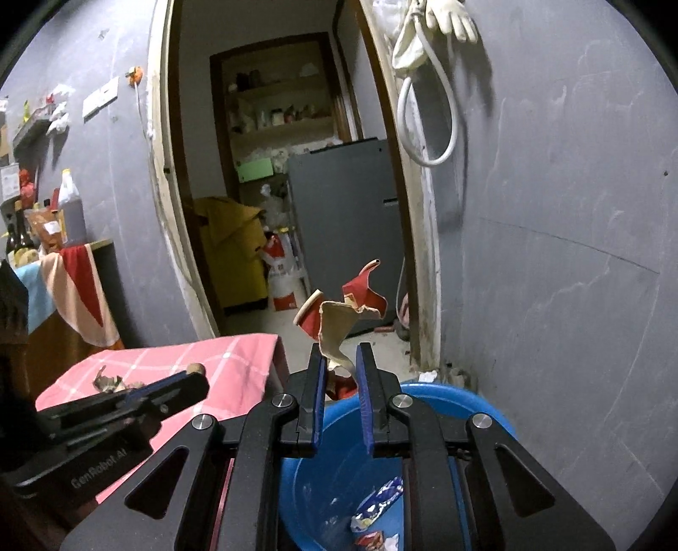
Q: Does the spot at (501, 255) sit beyond the 80 cm mark from the camera? Reply YES or NO.
A: NO
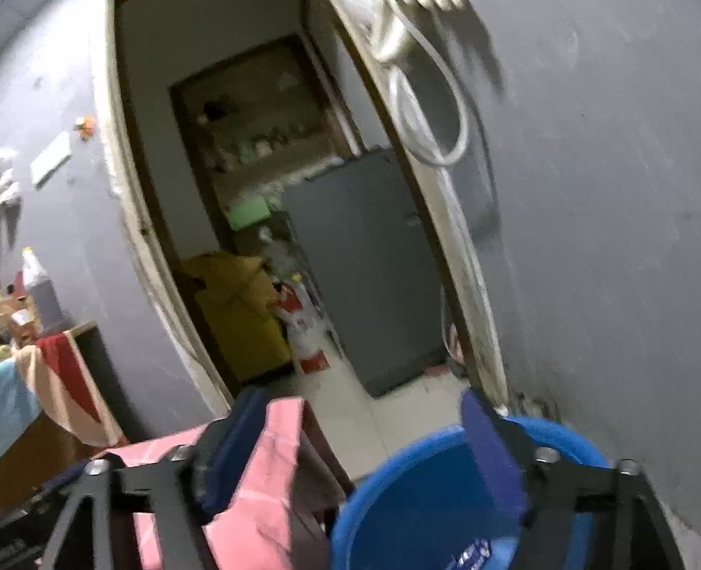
Q: Does the spot at (392, 92) sit beyond the 110 cm mark from the camera? Reply YES or NO.
A: NO
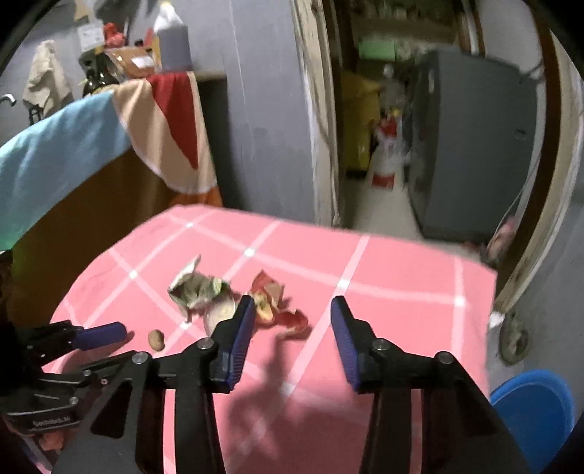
Q: Does the spot at (252, 244) sit beyond the 20 cm mark from the camera? Reply YES or NO.
A: YES
